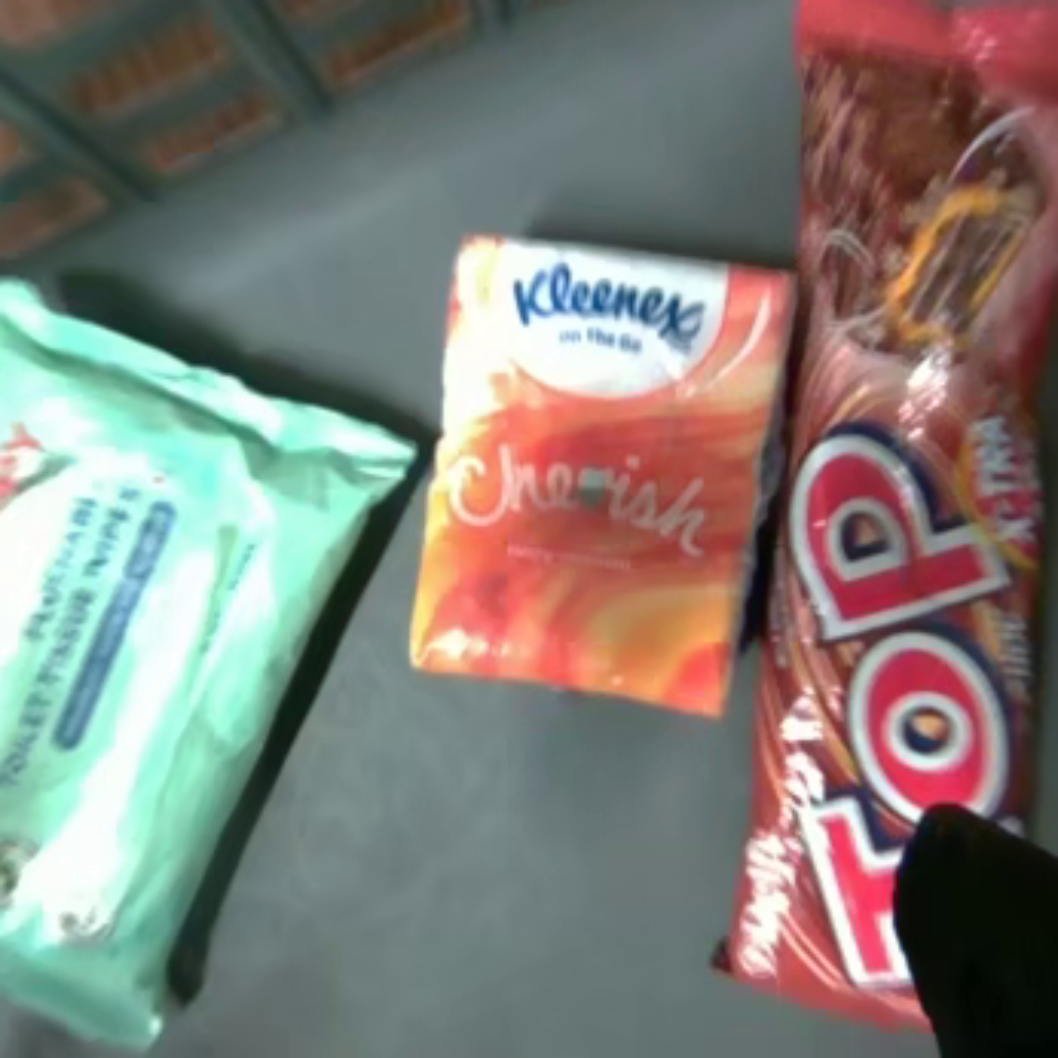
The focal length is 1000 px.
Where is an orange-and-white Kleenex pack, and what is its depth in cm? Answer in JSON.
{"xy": [616, 344], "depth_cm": 16.1}
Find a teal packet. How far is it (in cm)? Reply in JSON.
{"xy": [160, 496], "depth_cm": 18.0}
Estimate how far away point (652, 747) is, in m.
0.187
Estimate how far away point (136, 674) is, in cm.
18.1
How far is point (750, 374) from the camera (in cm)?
16.1
